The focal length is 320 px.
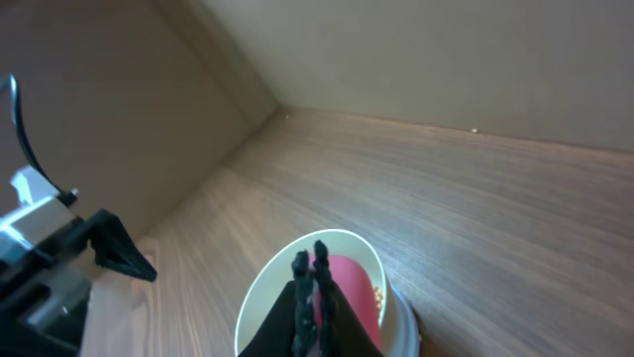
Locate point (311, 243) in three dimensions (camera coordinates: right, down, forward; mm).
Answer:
(-2, 75, 366)

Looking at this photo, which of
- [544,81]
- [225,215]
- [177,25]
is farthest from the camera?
[177,25]

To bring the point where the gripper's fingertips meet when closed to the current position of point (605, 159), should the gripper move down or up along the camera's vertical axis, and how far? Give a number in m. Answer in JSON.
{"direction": "up", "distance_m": 0.055}

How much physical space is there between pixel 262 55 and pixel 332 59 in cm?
32.0

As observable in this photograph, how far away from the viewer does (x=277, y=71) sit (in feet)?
2.846

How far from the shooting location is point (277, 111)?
3.444 feet

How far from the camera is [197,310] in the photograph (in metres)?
0.561

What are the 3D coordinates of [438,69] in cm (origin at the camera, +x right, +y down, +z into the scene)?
(17.2, -14.8, 44.0)

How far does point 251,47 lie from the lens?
2.874 feet

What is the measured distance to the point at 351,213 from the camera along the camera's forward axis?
0.510 m

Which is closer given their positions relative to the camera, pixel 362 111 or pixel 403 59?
pixel 403 59

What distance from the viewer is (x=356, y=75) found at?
60.4 cm

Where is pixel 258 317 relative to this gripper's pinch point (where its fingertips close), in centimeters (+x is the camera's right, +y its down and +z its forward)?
(-6.0, 11.8, 25.4)

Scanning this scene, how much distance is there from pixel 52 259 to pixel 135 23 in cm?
75.7

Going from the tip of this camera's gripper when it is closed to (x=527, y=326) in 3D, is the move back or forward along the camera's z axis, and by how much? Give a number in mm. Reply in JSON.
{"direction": "forward", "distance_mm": 184}

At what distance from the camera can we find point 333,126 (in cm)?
75.2

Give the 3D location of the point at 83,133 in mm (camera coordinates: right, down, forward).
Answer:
(-596, -115, 825)

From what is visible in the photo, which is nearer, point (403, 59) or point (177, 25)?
point (403, 59)

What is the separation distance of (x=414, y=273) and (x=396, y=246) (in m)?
0.049

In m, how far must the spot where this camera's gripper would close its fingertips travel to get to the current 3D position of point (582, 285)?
0.303

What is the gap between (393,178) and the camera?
0.509 meters

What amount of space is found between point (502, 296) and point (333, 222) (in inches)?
10.35

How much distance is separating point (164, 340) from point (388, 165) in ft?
1.615

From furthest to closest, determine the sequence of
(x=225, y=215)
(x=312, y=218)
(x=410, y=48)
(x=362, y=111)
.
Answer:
(x=225, y=215) > (x=362, y=111) > (x=312, y=218) > (x=410, y=48)

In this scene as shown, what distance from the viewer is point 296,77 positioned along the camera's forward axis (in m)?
0.808

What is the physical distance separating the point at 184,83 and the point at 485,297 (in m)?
0.892

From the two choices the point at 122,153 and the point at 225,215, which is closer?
the point at 225,215
